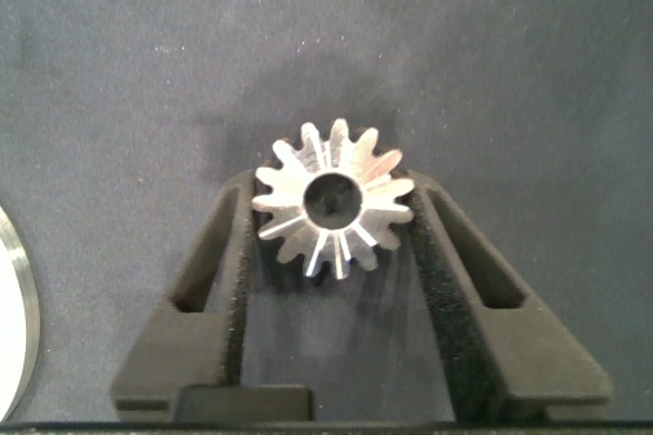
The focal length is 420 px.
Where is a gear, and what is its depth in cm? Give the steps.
Position in the image: (331, 204)
Edges: (330, 261), (335, 121)
Span in the image = √((335 − 330)² + (261 − 121)²) = 140 px
Actual span ≈ 3.8 cm
Distance from the camera = focal length × actual span / span in the image = 420 × 3.8 / 140 = 11.4 cm
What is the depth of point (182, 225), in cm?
13.9
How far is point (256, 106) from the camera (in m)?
0.13
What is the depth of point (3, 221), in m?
0.14
